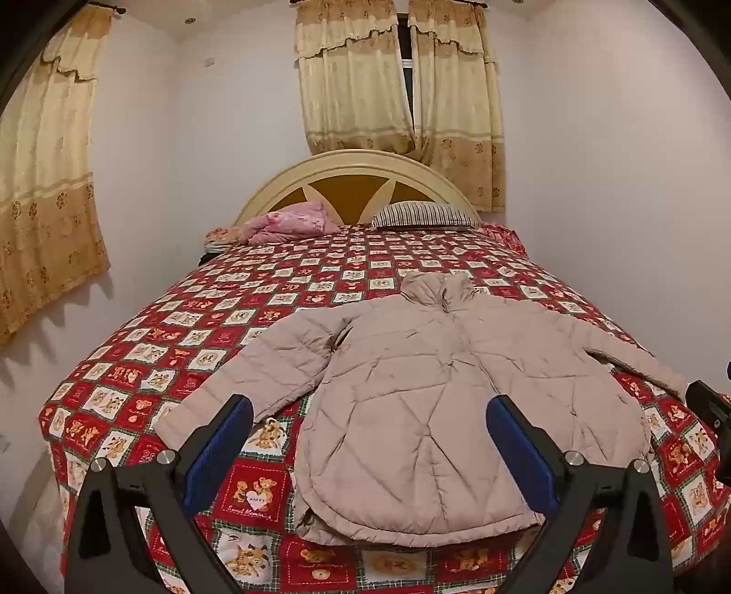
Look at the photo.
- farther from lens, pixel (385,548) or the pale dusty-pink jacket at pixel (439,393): the pale dusty-pink jacket at pixel (439,393)
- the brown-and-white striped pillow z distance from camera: 162 centimetres
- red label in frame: no
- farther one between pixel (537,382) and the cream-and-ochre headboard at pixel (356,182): the cream-and-ochre headboard at pixel (356,182)
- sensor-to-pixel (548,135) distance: 153 centimetres
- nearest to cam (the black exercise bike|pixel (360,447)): no black exercise bike in view
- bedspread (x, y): (292,283)
